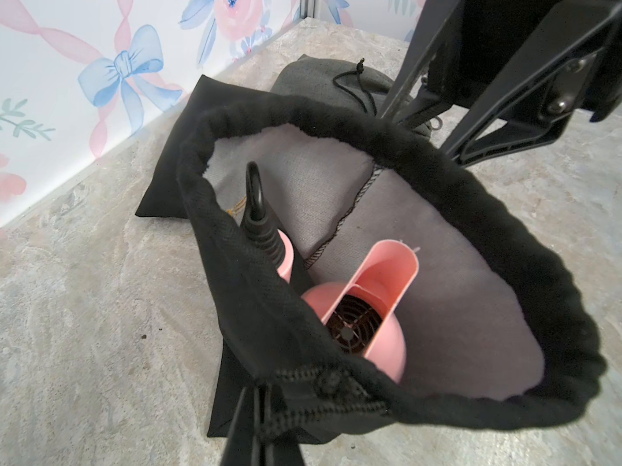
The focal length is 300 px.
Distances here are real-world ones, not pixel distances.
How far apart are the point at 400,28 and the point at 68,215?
73.3 centimetres

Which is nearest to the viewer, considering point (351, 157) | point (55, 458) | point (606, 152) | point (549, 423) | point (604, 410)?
point (549, 423)

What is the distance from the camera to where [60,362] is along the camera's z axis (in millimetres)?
231

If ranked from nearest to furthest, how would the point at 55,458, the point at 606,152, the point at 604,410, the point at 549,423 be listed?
1. the point at 549,423
2. the point at 55,458
3. the point at 604,410
4. the point at 606,152

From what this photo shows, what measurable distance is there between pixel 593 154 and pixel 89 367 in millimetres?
650

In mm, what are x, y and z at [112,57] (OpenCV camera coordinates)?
(-272, -225, 361)

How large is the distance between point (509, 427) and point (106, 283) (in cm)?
32.3

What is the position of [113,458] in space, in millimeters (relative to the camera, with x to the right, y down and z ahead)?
(-151, 161, 203)

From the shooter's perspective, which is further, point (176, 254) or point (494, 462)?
point (176, 254)

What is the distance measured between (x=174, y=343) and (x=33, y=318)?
146 mm

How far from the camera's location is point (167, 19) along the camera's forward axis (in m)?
0.413

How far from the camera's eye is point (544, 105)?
6.78 inches

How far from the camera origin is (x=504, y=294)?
15.1 cm

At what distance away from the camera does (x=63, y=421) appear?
0.209m

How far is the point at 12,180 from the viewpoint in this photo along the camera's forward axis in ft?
1.001

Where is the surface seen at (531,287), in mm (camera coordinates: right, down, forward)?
(90, 21, 142)

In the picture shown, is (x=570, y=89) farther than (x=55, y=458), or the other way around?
(x=55, y=458)

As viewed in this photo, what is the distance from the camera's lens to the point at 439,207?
0.516ft

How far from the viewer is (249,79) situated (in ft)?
1.692

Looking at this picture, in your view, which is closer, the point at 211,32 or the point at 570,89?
the point at 570,89

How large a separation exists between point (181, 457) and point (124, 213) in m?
0.251

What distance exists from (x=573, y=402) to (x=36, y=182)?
0.506m

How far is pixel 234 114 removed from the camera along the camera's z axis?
0.413 ft
